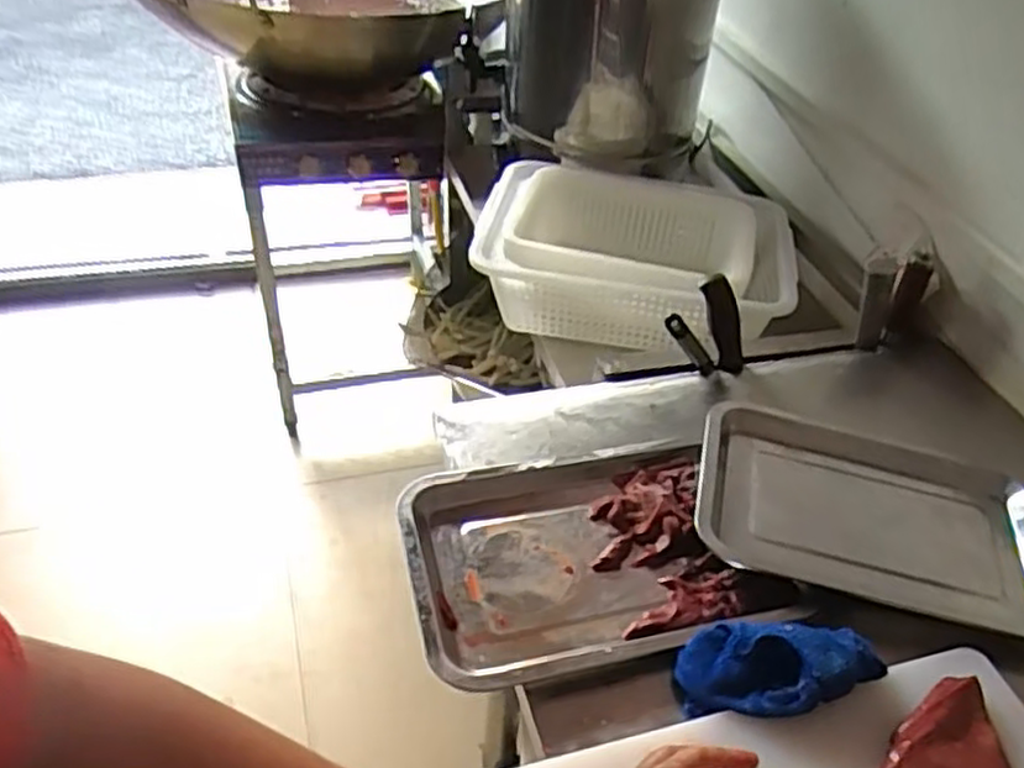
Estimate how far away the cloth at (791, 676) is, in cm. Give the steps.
Edges: (673, 668), (886, 672)
Physical size ≈ 14.8 cm
Size in the image = √((886 - 673)² + (672 - 668)²) = 213 px
Focal length ≈ 850 px
Distance from the camera = focal length · physical size / size in the image = 850 · 14.8 / 213 = 59.1 cm
